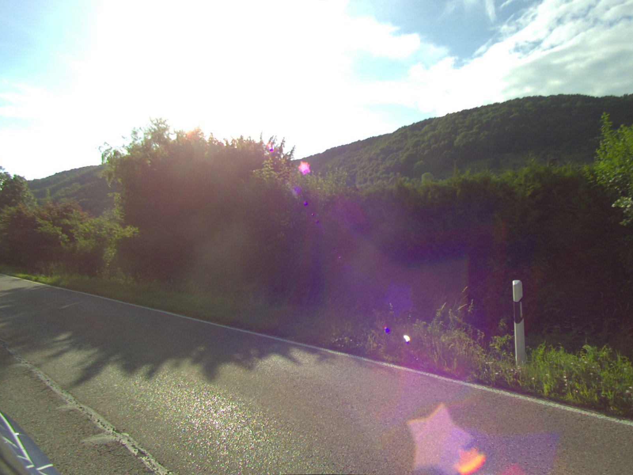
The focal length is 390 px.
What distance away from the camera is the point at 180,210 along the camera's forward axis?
56.2 ft

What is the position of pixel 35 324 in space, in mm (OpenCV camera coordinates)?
(-5107, 1541, 7303)

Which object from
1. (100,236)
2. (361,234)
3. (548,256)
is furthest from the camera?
(100,236)

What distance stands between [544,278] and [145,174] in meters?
15.9

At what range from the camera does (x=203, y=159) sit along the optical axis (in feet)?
53.7

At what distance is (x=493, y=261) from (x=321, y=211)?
20.1ft

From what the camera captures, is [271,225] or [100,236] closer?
[271,225]

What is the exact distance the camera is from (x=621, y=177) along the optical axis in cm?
707

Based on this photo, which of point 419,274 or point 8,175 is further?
point 8,175

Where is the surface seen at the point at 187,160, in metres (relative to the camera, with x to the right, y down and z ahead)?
(-5.32, -3.07, 16.43)

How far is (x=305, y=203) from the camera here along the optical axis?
1185 centimetres

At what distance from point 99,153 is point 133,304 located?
1818cm

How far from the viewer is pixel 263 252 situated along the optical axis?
531 inches

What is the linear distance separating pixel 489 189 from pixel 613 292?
9.99ft

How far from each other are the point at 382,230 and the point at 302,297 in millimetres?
3843

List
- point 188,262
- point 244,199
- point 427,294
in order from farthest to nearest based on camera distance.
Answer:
1. point 188,262
2. point 244,199
3. point 427,294

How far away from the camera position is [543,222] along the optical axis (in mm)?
8002

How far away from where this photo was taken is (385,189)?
11.0m

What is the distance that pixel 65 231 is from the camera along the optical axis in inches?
1040

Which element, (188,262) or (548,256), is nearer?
(548,256)

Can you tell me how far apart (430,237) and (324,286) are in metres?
3.92

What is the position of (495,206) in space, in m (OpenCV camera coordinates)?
(3.96, -0.67, 8.63)

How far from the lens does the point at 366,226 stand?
35.7ft
